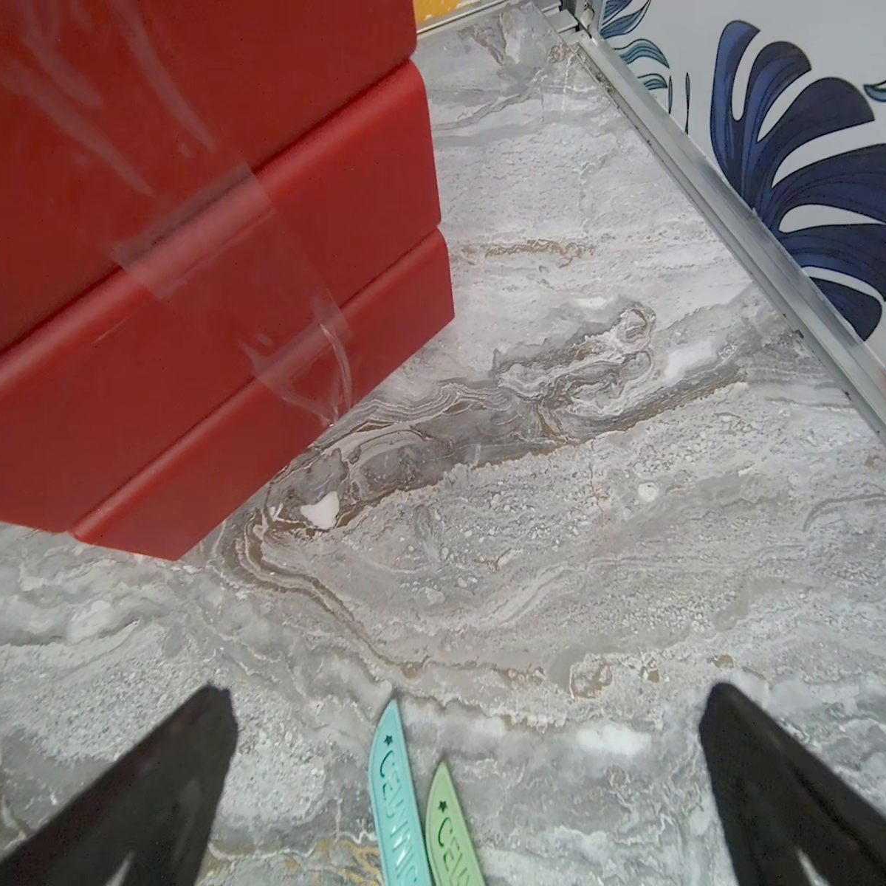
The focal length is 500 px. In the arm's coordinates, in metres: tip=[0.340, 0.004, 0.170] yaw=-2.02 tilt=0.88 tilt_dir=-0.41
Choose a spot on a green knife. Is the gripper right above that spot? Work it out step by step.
Green knife: pixel (450, 841)
Where the gripper would land: (486, 689)
Error right in the picture ≈ -0.016 m
Error up in the picture ≈ -0.057 m
Picture right, in the arm's axes = (cos(yaw), sin(yaw)) = (cos(-2.02), sin(-2.02)) = (-0.434, -0.901)
Picture up, in the arm's axes = (-sin(yaw), cos(yaw)) = (0.901, -0.434)
Move = error right × picture right + error up × picture up = -0.016 × (-0.434, -0.901) + (-0.057) × (0.901, -0.434) = (-0.044, 0.039) m
Goal = tip + move = (0.340, 0.004) + (-0.044, 0.039) = (0.296, 0.043) m
Length of the move = √((-0.044)² + 0.039²) = 0.059 m
Lined up (within 0.02 m)? 0.059 ≥ 0.02, so no
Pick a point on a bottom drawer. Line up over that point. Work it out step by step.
Bottom drawer: pixel (174, 503)
Where the gripper would land: (486, 689)
Error right in the picture ≈ -0.145 m
Error up in the picture ≈ 0.072 m
Picture right, in the arm's axes = (cos(yaw), sin(yaw)) = (cos(-2.02), sin(-2.02)) = (-0.434, -0.901)
Picture up, in the arm's axes = (-sin(yaw), cos(yaw)) = (0.901, -0.434)
Move = error right × picture right + error up × picture up = -0.145 × (-0.434, -0.901) + 0.072 × (0.901, -0.434) = (0.128, 0.099) m
Goal = tip + move = (0.340, 0.004) + (0.128, 0.099) = (0.468, 0.103) m
Length of the move = √(0.128² + 0.099²) = 0.162 m
Already lined up (within 0.02 m)? 0.162 ≥ 0.02, so no
